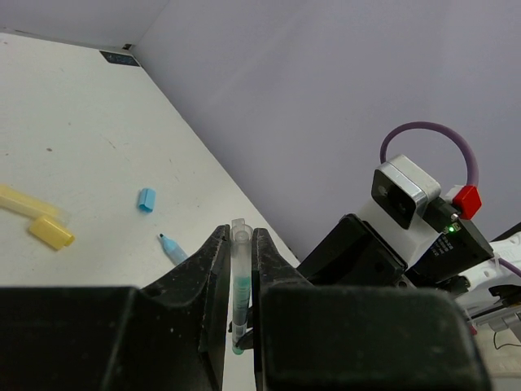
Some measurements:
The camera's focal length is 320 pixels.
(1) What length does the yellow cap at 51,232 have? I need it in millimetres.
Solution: 44
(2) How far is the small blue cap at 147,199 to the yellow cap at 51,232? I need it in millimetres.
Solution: 164
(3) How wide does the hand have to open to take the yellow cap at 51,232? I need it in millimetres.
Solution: 25
